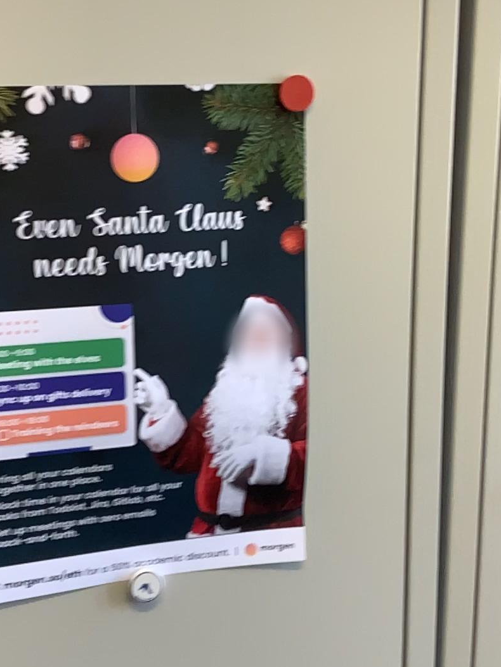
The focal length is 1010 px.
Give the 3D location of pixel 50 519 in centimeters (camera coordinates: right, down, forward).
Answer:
(-17, 15, 84)

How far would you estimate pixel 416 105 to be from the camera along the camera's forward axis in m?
0.88

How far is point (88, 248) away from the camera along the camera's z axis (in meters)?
0.80

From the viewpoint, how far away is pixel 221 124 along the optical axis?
0.82 metres

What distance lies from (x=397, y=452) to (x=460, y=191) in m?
0.24

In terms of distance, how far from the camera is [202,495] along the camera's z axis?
0.88 meters

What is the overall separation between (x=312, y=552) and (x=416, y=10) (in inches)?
19.1

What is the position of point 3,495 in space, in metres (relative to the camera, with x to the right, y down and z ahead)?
(-0.20, 0.13, 0.82)

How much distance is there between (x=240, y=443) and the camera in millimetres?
873

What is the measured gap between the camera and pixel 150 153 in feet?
2.63

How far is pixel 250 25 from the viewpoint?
0.81 m

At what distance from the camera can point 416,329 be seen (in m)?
0.92

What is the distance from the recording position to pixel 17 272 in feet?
2.57

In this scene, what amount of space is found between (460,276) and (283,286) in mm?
174

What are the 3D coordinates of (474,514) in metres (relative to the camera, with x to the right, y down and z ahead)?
(0.21, 0.17, 0.99)
